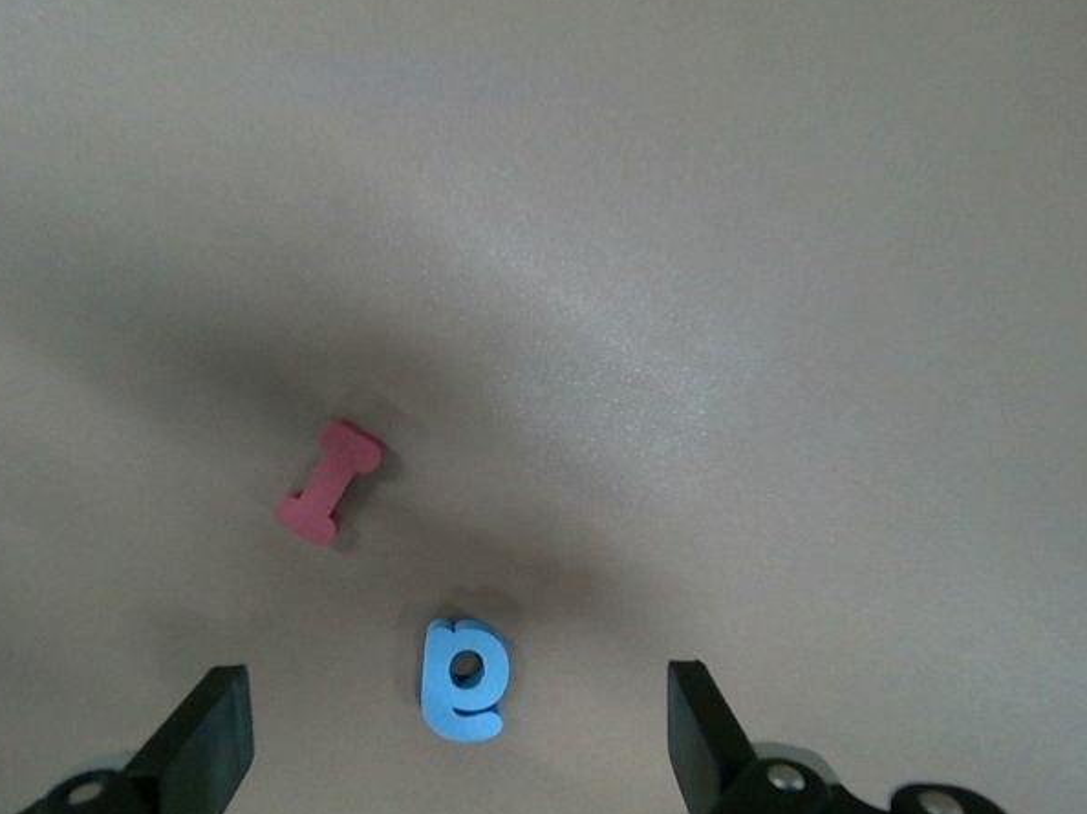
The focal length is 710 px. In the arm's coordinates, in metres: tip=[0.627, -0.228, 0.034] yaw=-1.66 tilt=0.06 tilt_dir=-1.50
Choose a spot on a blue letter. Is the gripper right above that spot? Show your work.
Blue letter: at (460, 706)
Going straight down, the gripper lands at: (460, 627)
Error right in the image ≈ 0.000 m
Error up in the image ≈ -0.022 m
Image right, in the arm's axes = (cos(yaw), sin(yaw)) = (cos(-1.66), sin(-1.66)) = (-0.089, -0.996)
Image up, in the arm's axes = (-sin(yaw), cos(yaw)) = (0.996, -0.089)
Move = error right · image right + error up · image up = 0.000 · (-0.089, -0.996) + (-0.022) · (0.996, -0.089) = (-0.022, 0.002) m
New position = tip + move = (0.627, -0.228) + (-0.022, 0.002) = (0.605, -0.226) m
Length of the move = √((-0.022)² + 0.002²) = 0.022 m
Lined up (within 0.02 m)? 0.022 ≥ 0.02, so no
